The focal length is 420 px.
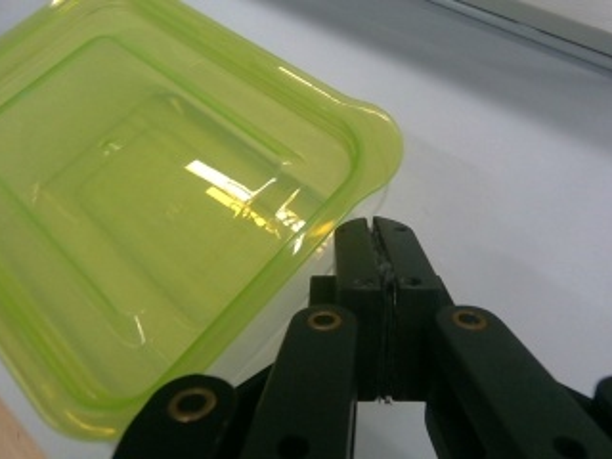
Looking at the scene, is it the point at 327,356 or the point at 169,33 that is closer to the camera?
the point at 327,356

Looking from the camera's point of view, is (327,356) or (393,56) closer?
(327,356)

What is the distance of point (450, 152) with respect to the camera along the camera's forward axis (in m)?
0.166

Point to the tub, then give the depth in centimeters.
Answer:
(121, 238), 17.6 centimeters

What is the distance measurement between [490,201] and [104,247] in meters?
0.156

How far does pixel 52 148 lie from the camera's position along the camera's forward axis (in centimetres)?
20.3

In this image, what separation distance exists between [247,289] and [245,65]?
11.4 cm

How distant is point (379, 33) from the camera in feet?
0.655

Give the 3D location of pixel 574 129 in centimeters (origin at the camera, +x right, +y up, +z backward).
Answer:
(10.8, 4.1, -16.0)

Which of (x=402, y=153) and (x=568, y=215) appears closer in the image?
(x=568, y=215)

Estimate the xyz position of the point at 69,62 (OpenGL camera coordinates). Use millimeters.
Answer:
(-124, 88, -226)

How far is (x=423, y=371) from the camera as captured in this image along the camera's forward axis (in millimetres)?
76

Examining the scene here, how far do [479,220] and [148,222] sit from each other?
133mm

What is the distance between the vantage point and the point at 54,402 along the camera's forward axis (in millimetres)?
140

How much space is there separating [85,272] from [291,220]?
0.281 feet

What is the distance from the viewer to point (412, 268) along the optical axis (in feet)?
0.273

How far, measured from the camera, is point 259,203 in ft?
0.566

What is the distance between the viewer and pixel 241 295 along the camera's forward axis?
15.4 cm
